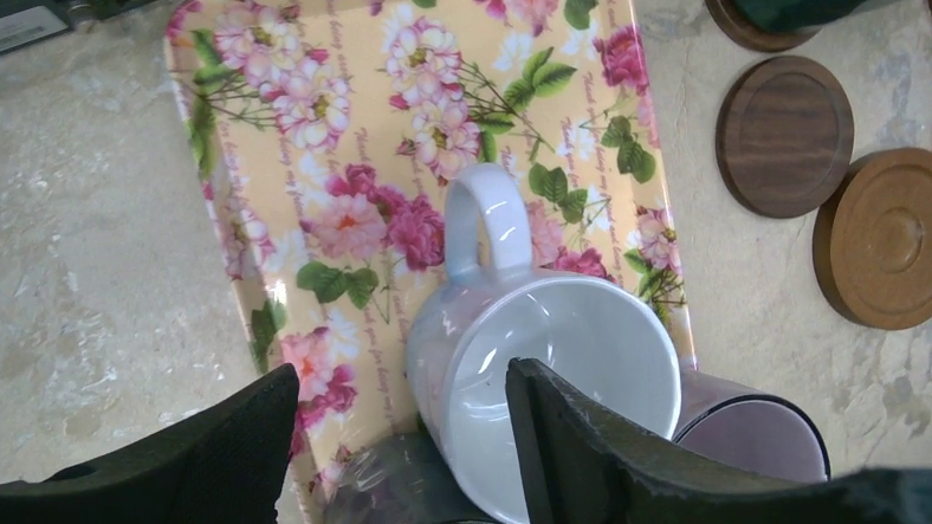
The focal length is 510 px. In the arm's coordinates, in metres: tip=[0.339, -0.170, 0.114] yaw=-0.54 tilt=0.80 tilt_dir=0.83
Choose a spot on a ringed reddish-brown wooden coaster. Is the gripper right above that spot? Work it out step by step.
Ringed reddish-brown wooden coaster: at (783, 124)
Where the gripper would land: (378, 326)
Offset right in the picture ~ 0.226 m
Offset up in the picture ~ 0.110 m
Picture right, in the arm's axes = (cos(yaw), sin(yaw)) = (cos(-0.54), sin(-0.54)) = (0.858, -0.514)
Picture up, in the arm's axes = (-sin(yaw), cos(yaw)) = (0.514, 0.858)
Move = offset right * picture right + offset up * picture up = 0.226 * (0.858, -0.514) + 0.110 * (0.514, 0.858) = (0.250, -0.022) m
New position = tip + move = (0.339, -0.170) + (0.250, -0.022) = (0.589, -0.192) m
Distance to move = sqrt(0.250**2 + (-0.022)**2) = 0.251 m
Lined up (within 0.02 m)? 0.251 >= 0.02, so no
